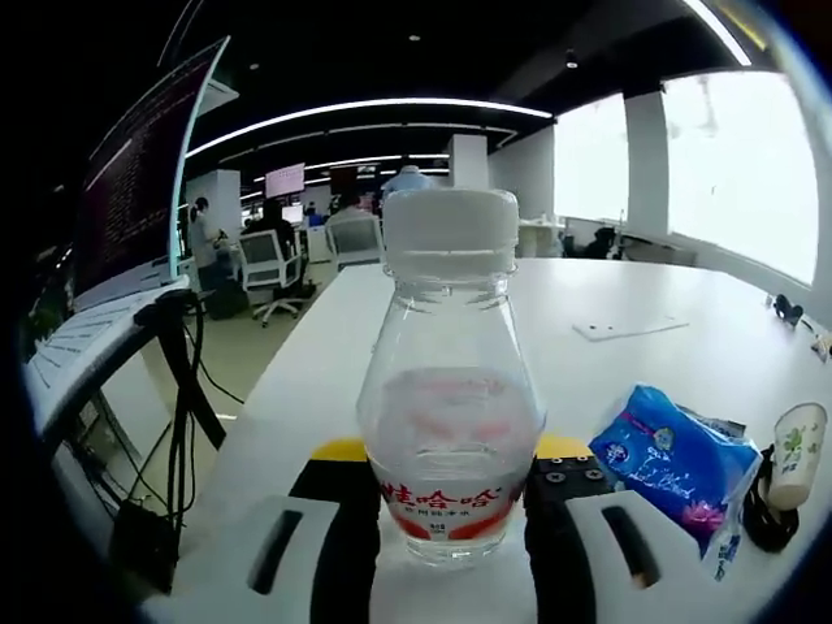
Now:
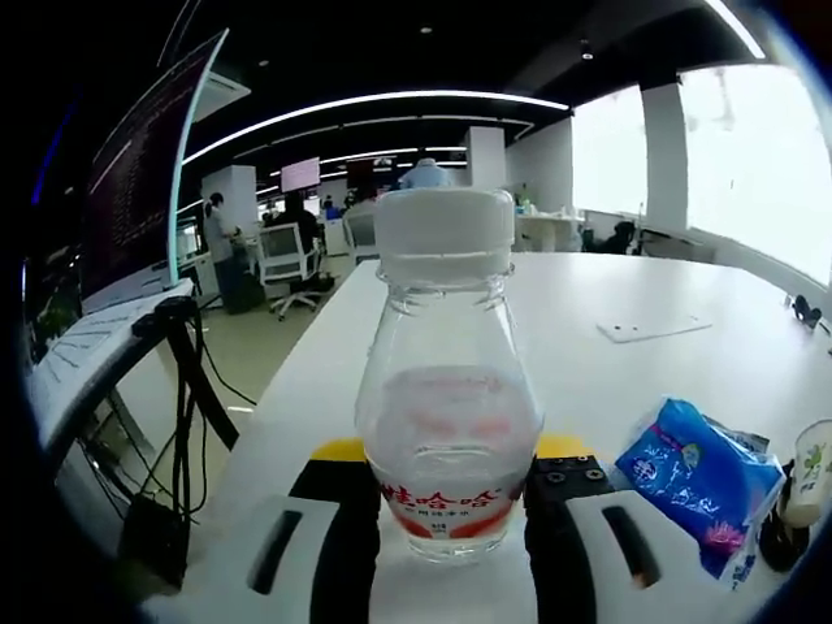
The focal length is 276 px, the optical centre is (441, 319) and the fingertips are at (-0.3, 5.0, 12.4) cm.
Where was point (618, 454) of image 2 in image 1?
[590, 439]
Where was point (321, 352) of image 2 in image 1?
[309, 352]
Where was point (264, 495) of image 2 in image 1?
[262, 495]
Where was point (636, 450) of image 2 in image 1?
[608, 435]
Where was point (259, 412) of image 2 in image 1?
[249, 411]
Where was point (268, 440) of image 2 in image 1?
[262, 438]
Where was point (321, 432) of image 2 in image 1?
[315, 432]
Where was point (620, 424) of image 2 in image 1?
[594, 414]
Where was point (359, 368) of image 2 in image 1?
[359, 366]
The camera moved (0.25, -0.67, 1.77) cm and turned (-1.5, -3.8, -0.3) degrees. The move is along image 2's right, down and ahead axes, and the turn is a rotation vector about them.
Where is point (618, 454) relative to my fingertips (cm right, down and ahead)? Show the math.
In image 1: (590, 439)
Lens distortion: too large to triangulate
Depth ≈ 16.9 cm
Right of the camera ≈ 14.3 cm
Down from the camera ≈ 10.9 cm
Offset = (right, down, depth) - fingertips = (14.3, 10.9, 16.9) - (-0.3, 5.0, 12.4) = (14.6, 5.9, 4.5) cm
Between the fingers? no
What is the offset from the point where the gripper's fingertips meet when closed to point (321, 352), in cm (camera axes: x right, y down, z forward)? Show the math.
In image 1: (309, 352)
Lens distortion: too large to triangulate
Depth ≈ 33.7 cm
Right of the camera ≈ -15.8 cm
Down from the camera ≈ 4.4 cm
Offset = (right, down, depth) - fingertips = (-15.8, 4.4, 33.7) - (-0.3, 5.0, 12.4) = (-15.5, -0.6, 21.3) cm
Between the fingers? no
